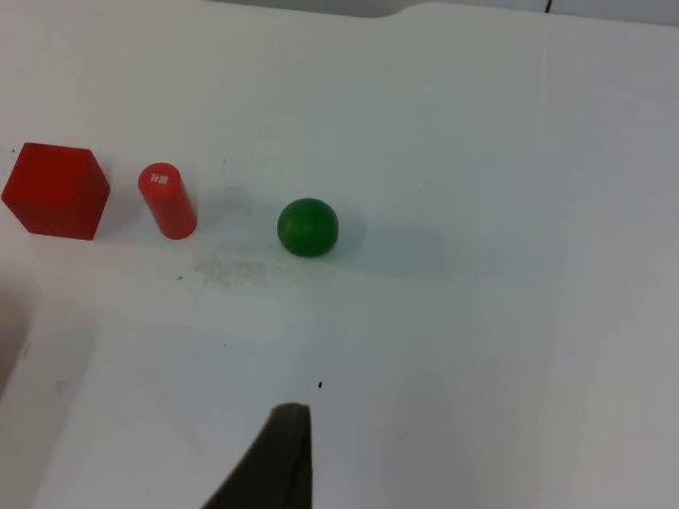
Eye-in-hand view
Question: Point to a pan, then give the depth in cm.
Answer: not found

Question: depth from camera for pixel (624, 137)
I need it in cm.
Answer: 53.9 centimetres

Question: Calculate the distance from pixel (126, 296) to pixel (80, 456). I need it in cm.
Answer: 11.4 centimetres

Question: Point to a cube.
Answer: (55, 191)

Question: Where along the depth axis is the ball, counting from the camera? I need it in cm.
Answer: 45.5 centimetres

